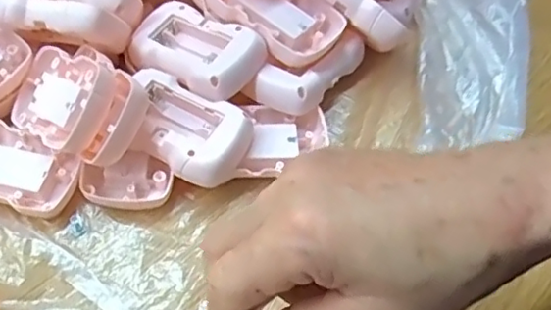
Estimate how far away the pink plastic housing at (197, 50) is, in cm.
37.6
